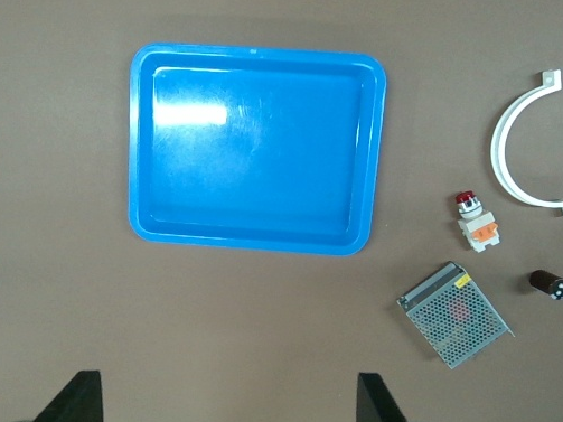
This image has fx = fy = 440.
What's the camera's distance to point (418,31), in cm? 59.4 cm
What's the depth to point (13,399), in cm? 65.6 cm
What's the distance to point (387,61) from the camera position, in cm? 59.8 cm
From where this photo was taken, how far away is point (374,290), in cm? 64.0 cm
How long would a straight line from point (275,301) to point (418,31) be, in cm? 41.9 cm
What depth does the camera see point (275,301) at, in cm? 64.0 cm
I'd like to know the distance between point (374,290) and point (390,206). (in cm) 12.5 cm
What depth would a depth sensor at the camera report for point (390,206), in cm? 62.4 cm
